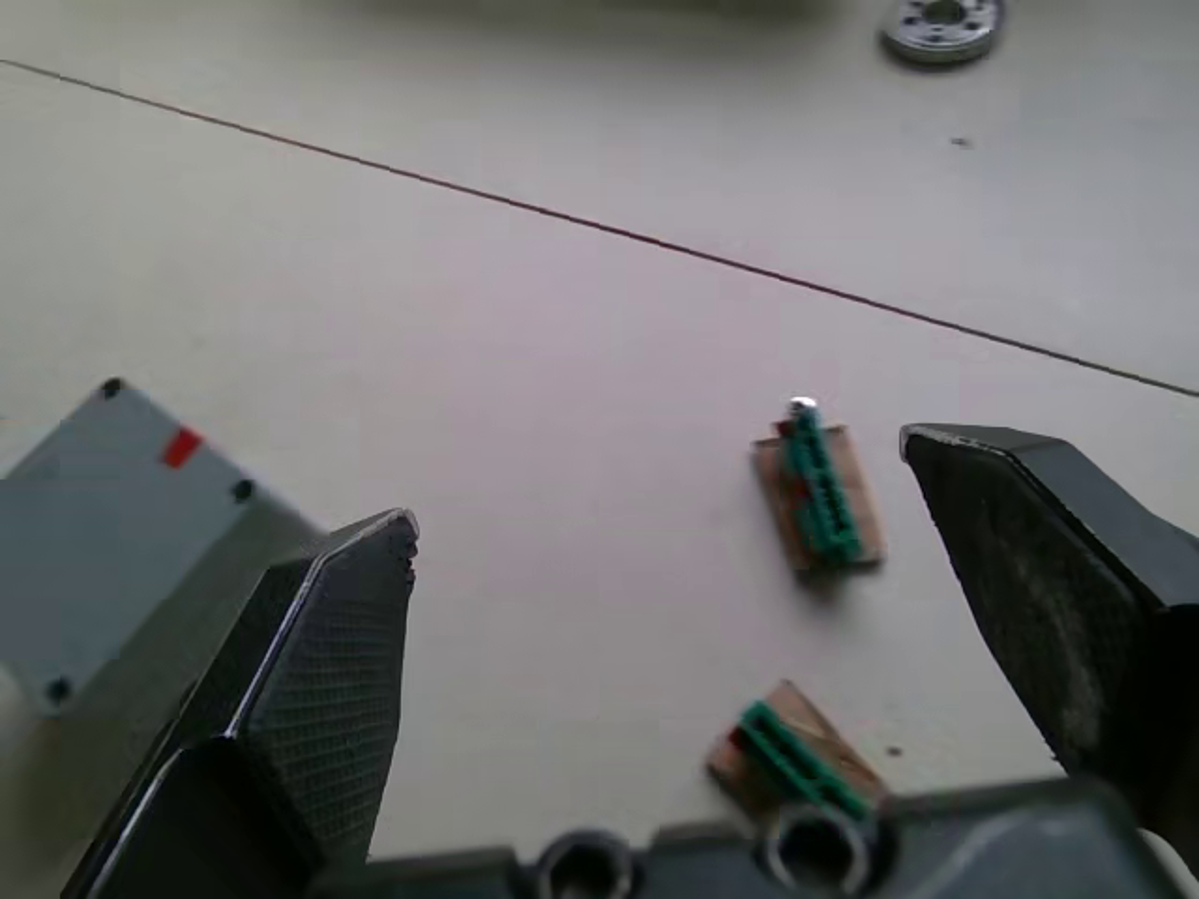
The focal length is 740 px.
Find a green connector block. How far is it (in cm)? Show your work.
Pixel: (800, 776)
Edge pixels: (780, 788), (814, 754)
Size in the image = sqrt((814 - 780)**2 + (788 - 754)**2) = 48 px
Physical size ~ 1.2 cm
Depth = focal length * physical size / size in the image = 740 * 1.2 / 48 = 18.5 cm
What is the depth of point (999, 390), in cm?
22.8
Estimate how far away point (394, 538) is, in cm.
10.0
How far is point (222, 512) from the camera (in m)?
0.176
